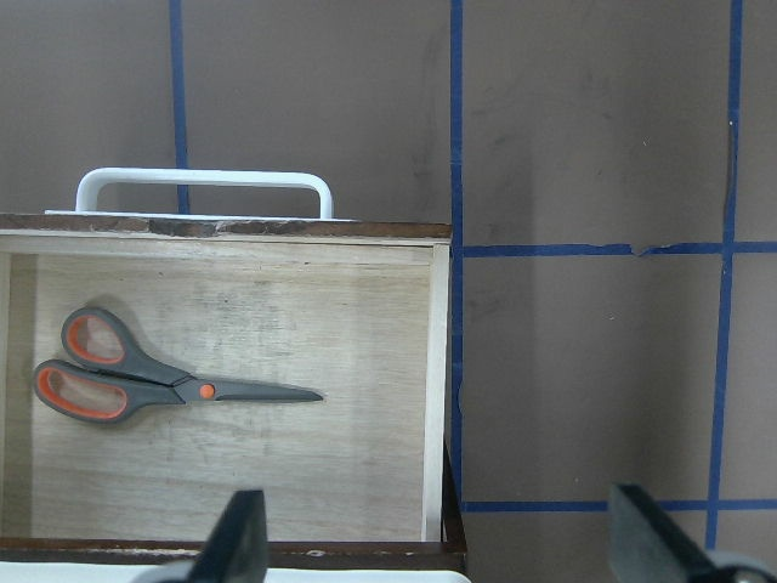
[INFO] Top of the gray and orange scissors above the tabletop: 13.1 cm.
